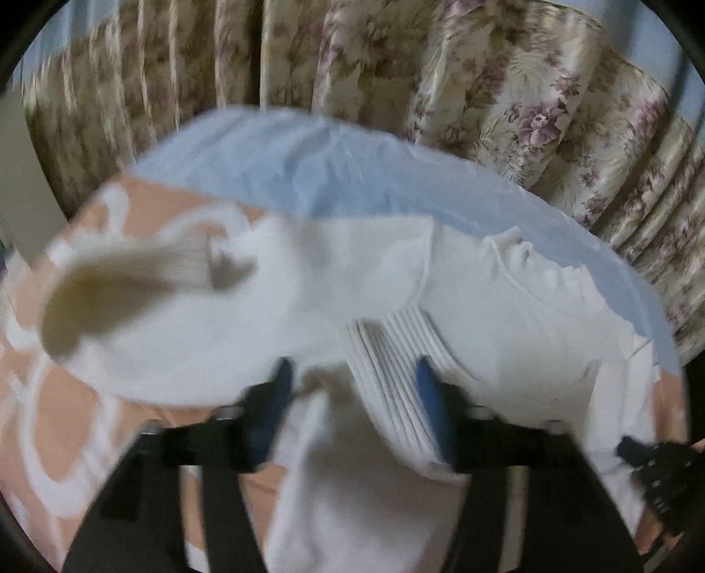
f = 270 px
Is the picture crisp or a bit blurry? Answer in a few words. A bit blurry and soft
In terms of distance from the camera, by what margin does the sweater seen at [506, 334] exceed the ribbed sleeve cuff seen at [396, 366]? Reply in plain English. Measured from the camera, the sweater seen at [506, 334] sits behind the ribbed sleeve cuff seen at [396, 366] by 0.036 m.
The point at [463, 353] or the point at [452, 74]: which one is nearer the camera? Reply in plain English. Between the point at [463, 353] and the point at [452, 74], the lens is nearest to the point at [463, 353].
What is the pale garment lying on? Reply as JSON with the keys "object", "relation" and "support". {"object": "pale garment", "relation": "on", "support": "patterned cloth"}
In terms of distance from the camera, does the point at [184, 170] exceed the point at [465, 361]? yes
Looking from the camera, how much further away is the point at [244, 79] than the point at [348, 461]? Reply in plain English. Behind the point at [348, 461], at a greater camera distance, sits the point at [244, 79], by 0.321 m.
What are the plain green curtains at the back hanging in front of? The fabric hanging at the back isn't plain green; it is beige with a floral print, and what is behind it can't be made out.
